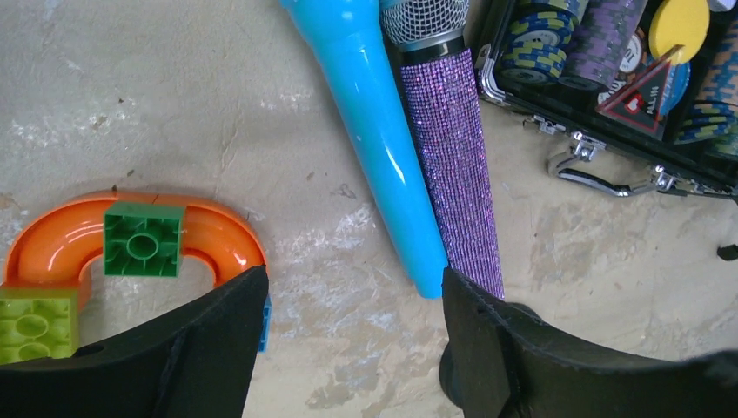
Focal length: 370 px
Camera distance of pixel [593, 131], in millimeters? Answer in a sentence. From where the picture was taken, pixel [593, 131] is about 250 mm away.
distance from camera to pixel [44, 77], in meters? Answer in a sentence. Looking through the camera, pixel [44, 77] is about 0.18 m away.
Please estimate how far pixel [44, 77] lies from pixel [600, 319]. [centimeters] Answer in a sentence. The estimated distance from pixel [600, 319] to pixel [44, 77] is 47 cm.
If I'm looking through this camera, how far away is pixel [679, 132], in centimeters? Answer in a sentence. Pixel [679, 132] is at a depth of 30 cm.
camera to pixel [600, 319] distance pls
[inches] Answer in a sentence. From the lens, pixel [600, 319] is about 15 in away.
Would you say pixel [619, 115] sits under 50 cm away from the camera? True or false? true
